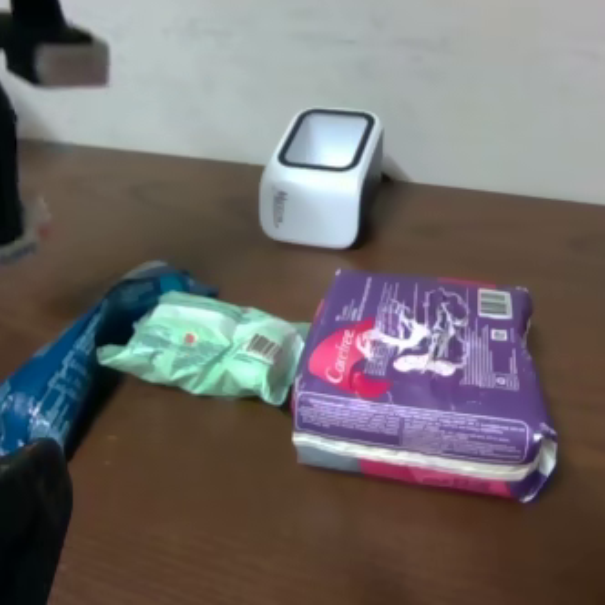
If the scanner and the purple package swapped places, would the scanner look bigger to the camera afterward?

Yes

If each half of the frame held a separate inventory, which half's inventory, right or left, would contain the purple package?

Right

Suppose the scanner got nudged directly toward the purple package. Would it move to the right or left in the image?

Right

Sweeping upward from the bottom border of the picture, would the purple package be reached before the scanner?

Yes

